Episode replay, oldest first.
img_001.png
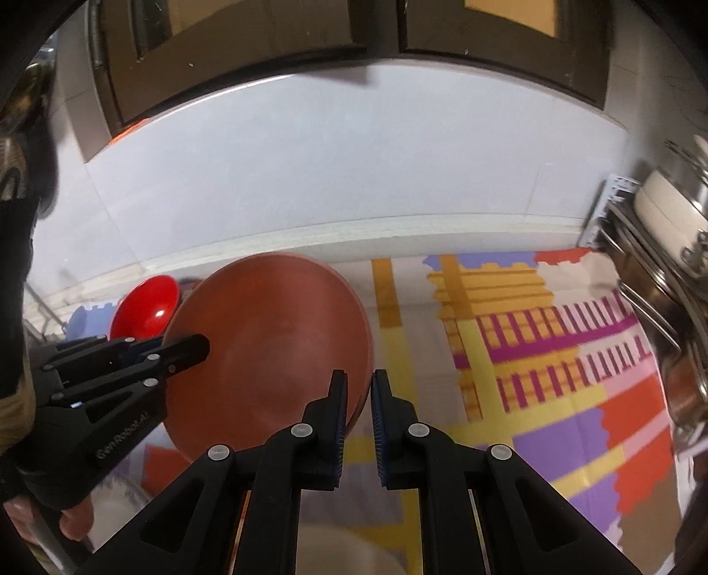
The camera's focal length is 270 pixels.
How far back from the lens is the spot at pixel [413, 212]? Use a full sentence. The range from the camera to the spot at pixel [413, 212] is 31.7 cm.
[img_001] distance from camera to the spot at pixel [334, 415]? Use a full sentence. From the lens, the spot at pixel [334, 415] is about 8.9 cm away.
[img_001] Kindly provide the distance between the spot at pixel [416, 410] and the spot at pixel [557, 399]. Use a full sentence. Taking depth into account, the spot at pixel [416, 410] and the spot at pixel [557, 399] are 15.9 cm apart.
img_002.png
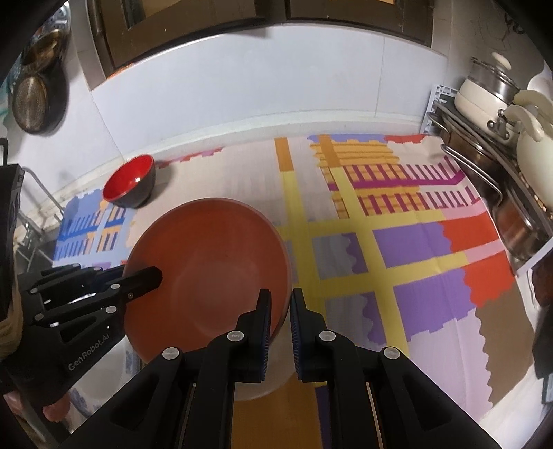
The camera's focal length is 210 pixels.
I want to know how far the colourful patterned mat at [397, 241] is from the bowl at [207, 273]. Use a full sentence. Between the colourful patterned mat at [397, 241] and the bowl at [207, 273], the distance is 24.1 cm.
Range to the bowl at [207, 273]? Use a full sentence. Looking through the camera, the bowl at [207, 273] is about 17.2 cm away.
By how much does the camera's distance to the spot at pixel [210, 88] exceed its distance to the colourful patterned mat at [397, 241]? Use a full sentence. Along the optical axis, the spot at pixel [210, 88] lies beyond the colourful patterned mat at [397, 241] by 4.2 cm.
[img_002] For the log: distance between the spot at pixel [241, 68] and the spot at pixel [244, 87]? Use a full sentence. The real-world distance between the spot at pixel [241, 68] and the spot at pixel [244, 87] is approximately 4.0 cm.
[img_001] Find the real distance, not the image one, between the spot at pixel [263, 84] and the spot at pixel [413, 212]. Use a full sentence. In the real scene, the spot at pixel [263, 84] and the spot at pixel [413, 212] are separated by 22.6 cm, point to point.
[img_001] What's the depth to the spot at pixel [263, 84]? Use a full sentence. The range from the camera to the spot at pixel [263, 84] is 18.0 cm.
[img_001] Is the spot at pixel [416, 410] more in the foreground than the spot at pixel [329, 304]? no
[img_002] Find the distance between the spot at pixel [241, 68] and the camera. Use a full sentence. The distance between the lens and the spot at pixel [241, 68] is 28.1 cm.
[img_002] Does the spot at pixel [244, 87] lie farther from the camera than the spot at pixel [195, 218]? yes
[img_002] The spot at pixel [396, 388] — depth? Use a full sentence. Looking through the camera, the spot at pixel [396, 388] is about 4.7 cm away.
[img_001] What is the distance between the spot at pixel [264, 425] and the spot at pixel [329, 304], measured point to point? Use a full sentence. Measured point to point, the spot at pixel [264, 425] and the spot at pixel [329, 304] are 8.6 cm apart.
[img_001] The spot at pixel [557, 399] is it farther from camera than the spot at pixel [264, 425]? yes
